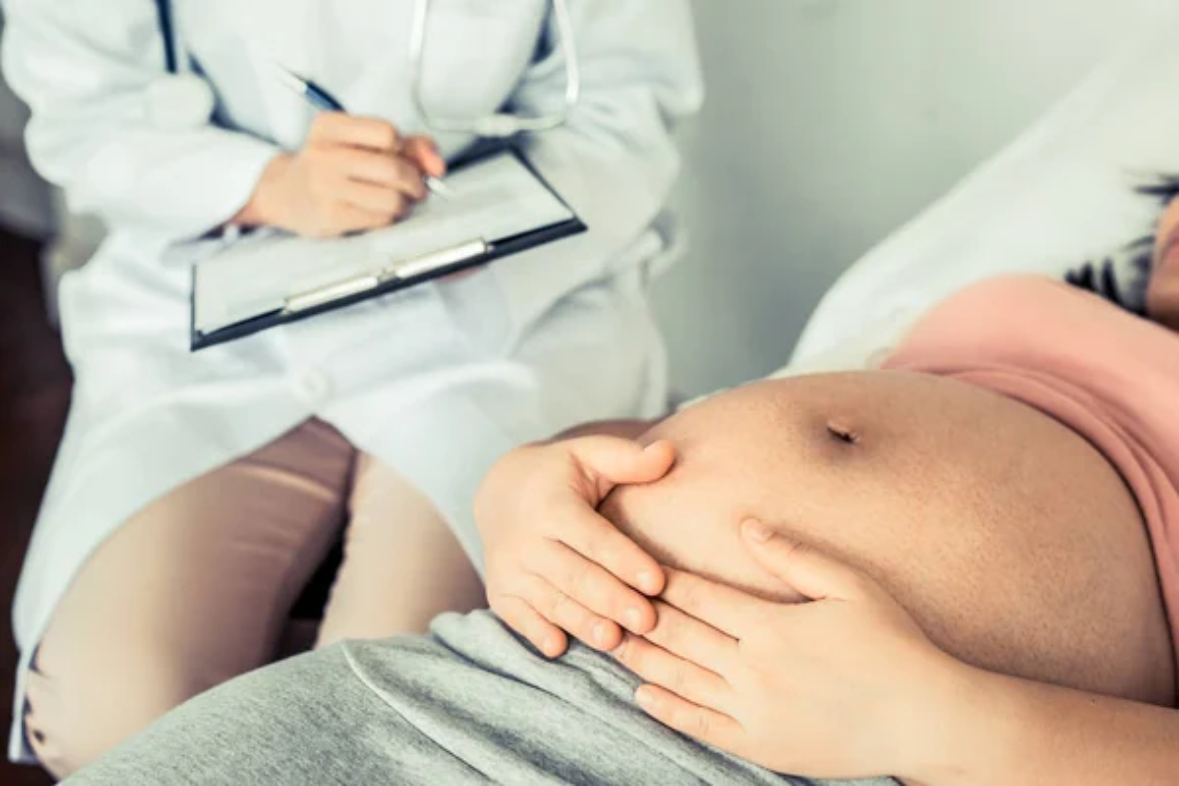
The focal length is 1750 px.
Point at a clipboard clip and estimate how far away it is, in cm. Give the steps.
Pixel: (388, 276)
Edges: (283, 307), (490, 244)
Size in pixels = sqrt((490 - 283)**2 + (307 - 244)**2) = 216 px
Real size ~ 11.8 cm
Depth = focal length * real size / size in pixels = 1750 * 11.8 / 216 = 95.6 cm
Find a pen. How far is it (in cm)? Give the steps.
Pixel: (336, 107)
Edges: (272, 63), (452, 195)
Size in pixels = sqrt((452 - 272)**2 + (195 - 63)**2) = 223 px
Real size ~ 13.0 cm
Depth = focal length * real size / size in pixels = 1750 * 13.0 / 223 = 102.0 cm
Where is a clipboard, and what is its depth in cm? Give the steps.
Pixel: (380, 256)
Edges: (191, 311), (557, 193)
Size in pixels = sqrt((557 - 191)**2 + (311 - 193)**2) = 385 px
Real size ~ 21.6 cm
Depth = focal length * real size / size in pixels = 1750 * 21.6 / 385 = 98.2 cm
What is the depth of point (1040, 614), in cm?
83.3
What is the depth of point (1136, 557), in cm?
87.9
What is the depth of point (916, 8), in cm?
127.2
